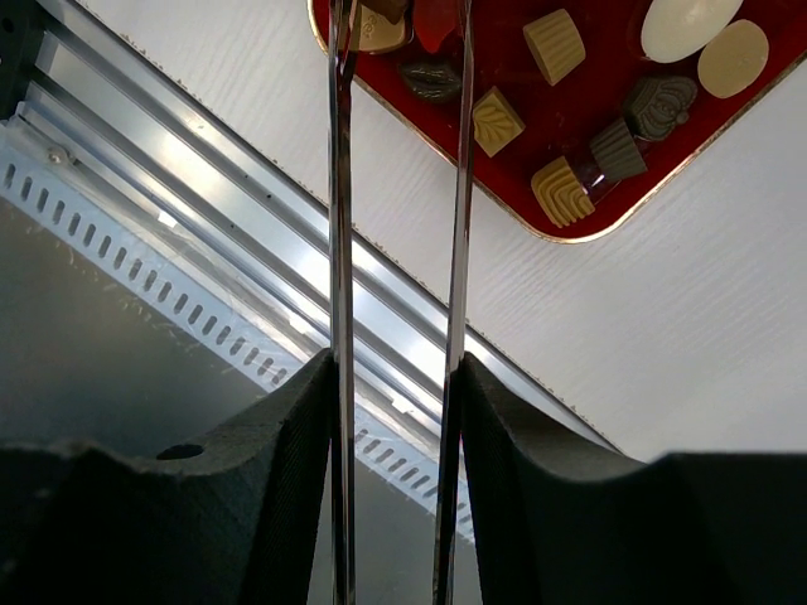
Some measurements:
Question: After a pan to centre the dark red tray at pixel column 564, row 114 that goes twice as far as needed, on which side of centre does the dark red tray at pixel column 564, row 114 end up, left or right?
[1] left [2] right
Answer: [1] left

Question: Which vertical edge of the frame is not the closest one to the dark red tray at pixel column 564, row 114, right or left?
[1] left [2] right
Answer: [1] left

